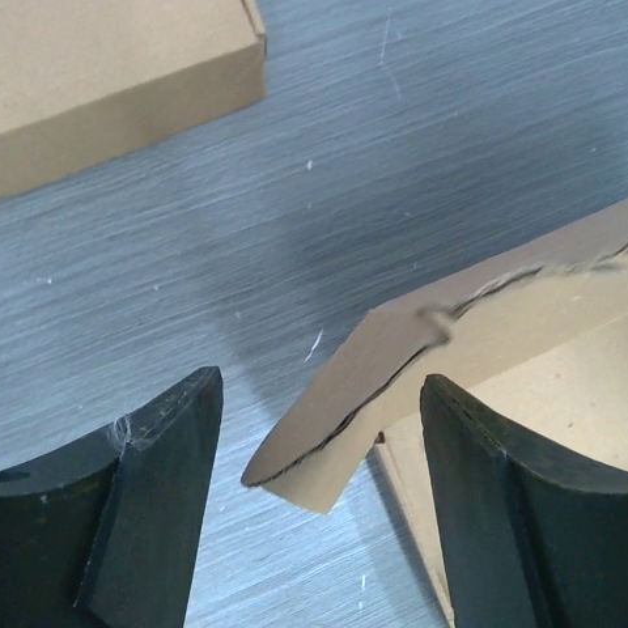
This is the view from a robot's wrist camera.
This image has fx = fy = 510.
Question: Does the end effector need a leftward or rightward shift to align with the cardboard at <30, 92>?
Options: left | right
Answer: left

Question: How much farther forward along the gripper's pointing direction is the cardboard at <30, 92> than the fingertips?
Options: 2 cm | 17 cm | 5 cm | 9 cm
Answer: 17 cm

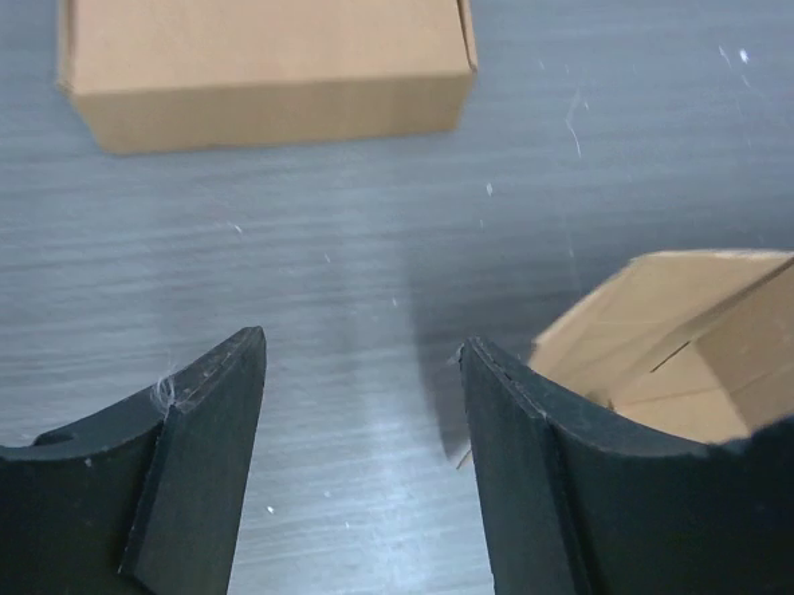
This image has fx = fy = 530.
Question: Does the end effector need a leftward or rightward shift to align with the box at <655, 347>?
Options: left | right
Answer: right

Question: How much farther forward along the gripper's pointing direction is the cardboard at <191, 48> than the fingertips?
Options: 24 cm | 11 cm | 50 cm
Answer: 24 cm

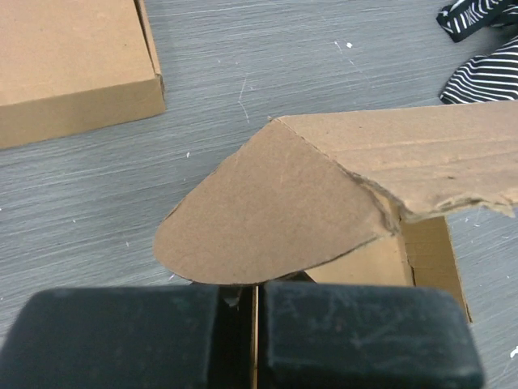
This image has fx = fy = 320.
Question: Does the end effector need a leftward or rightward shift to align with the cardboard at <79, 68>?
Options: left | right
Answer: left

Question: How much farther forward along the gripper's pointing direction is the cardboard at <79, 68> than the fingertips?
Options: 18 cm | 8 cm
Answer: 18 cm

